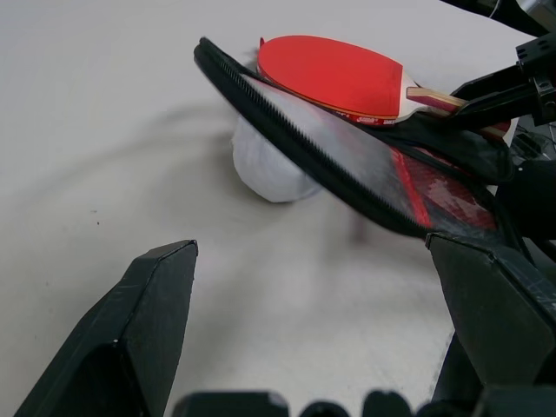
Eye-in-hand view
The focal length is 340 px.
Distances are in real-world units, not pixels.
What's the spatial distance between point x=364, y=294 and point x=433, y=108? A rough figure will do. Roughly 182 mm.
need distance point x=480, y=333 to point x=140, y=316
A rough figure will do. Roughly 73 mm.
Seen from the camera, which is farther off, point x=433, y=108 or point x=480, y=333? Point x=433, y=108.
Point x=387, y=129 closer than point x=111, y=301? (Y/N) N.
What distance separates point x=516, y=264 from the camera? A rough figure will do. Roughly 71 mm.
